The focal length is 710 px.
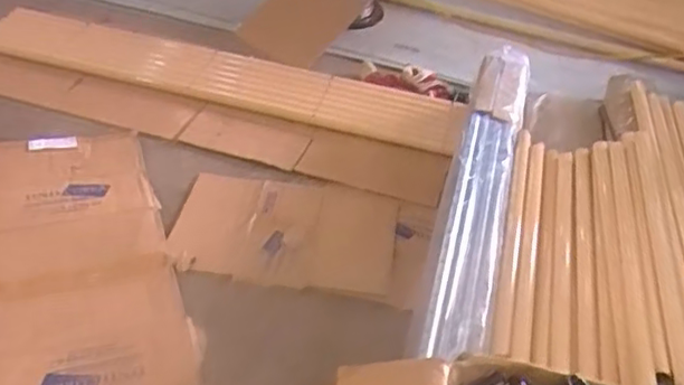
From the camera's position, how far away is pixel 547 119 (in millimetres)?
1536

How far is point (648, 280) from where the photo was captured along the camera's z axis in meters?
1.119

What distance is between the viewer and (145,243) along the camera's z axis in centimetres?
125.1

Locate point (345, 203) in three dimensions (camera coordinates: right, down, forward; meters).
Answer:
(0.008, 0.020, 1.364)

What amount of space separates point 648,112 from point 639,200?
271mm

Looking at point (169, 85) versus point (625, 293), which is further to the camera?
point (169, 85)

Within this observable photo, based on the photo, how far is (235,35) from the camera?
1850mm

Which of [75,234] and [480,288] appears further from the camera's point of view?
[75,234]

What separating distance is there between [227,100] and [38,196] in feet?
1.524

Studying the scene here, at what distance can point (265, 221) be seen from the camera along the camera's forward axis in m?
1.309

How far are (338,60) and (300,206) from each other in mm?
574

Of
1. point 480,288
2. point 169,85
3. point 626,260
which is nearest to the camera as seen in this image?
point 480,288

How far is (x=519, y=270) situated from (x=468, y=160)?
0.764 feet

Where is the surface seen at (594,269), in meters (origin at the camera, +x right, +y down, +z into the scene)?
(0.416, 0.126, 1.165)

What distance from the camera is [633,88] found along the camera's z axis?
1.541m

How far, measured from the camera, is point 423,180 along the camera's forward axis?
1477mm

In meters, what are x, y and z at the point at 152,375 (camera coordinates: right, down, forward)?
(-0.278, 0.268, 1.037)

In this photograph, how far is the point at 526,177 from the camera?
1.324 meters

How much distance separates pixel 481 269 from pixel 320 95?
2.223 feet

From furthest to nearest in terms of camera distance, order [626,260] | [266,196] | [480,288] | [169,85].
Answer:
[169,85] > [266,196] > [626,260] > [480,288]

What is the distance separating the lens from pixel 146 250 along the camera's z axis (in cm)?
123.5

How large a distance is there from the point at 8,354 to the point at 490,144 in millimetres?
884
